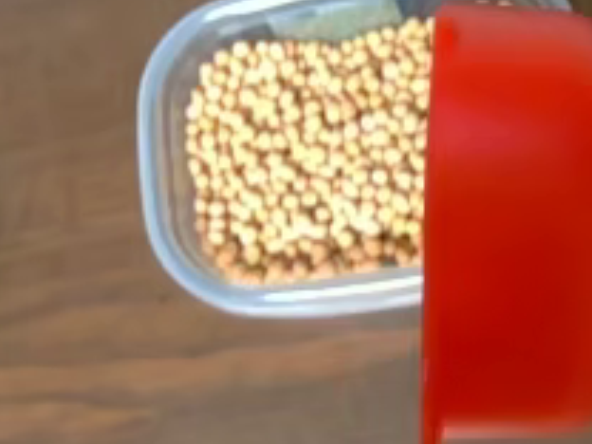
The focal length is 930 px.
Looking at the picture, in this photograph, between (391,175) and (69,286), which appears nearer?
(391,175)

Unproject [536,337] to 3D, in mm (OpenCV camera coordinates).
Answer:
(25, 12, 93)

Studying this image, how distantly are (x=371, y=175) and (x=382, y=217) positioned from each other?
0.056ft

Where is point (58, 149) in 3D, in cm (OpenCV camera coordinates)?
(-10.4, -3.2, 43.2)

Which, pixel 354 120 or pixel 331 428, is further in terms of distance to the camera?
pixel 331 428

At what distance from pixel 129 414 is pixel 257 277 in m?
0.104

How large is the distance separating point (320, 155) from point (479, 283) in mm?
250

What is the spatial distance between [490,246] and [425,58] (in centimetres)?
25.8

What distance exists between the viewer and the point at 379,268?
0.998 feet

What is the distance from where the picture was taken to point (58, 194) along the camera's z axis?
426 mm

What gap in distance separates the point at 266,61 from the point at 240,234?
0.219 ft

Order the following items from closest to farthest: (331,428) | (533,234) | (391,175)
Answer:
(533,234) → (391,175) → (331,428)

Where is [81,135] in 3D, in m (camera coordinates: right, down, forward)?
(-0.094, -0.039, 0.430)

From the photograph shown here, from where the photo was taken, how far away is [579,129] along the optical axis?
9.3 cm

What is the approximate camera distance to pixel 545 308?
3.63 inches

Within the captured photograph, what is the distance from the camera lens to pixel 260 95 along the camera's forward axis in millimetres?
352

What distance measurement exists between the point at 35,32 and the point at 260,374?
7.66 inches

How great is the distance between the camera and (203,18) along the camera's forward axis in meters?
0.341

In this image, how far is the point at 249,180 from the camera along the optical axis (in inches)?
13.61

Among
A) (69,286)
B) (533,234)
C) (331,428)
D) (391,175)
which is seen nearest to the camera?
(533,234)

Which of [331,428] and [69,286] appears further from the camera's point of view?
[69,286]

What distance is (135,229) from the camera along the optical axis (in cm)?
41.2

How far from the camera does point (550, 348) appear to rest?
0.093 metres
